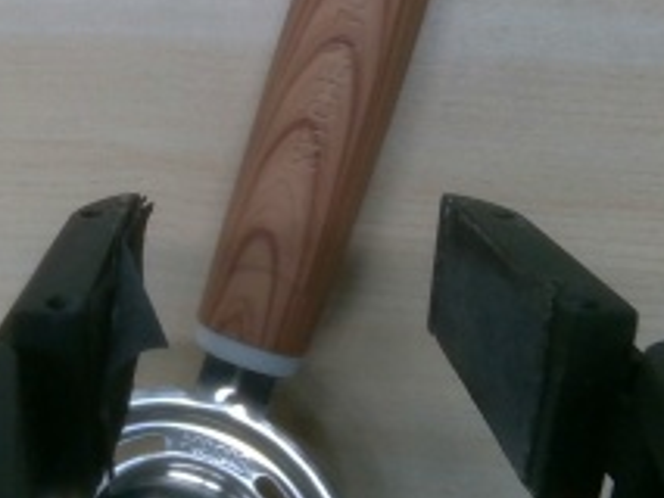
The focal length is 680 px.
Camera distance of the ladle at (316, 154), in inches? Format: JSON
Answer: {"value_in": 5.0}
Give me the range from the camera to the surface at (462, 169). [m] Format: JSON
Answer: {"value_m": 0.143}
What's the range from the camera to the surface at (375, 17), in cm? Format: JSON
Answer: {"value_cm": 12.4}
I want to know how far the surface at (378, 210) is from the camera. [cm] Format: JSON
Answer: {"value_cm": 14.4}
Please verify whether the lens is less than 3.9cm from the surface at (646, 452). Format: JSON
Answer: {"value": false}
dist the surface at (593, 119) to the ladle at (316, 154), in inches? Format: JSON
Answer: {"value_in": 2.3}
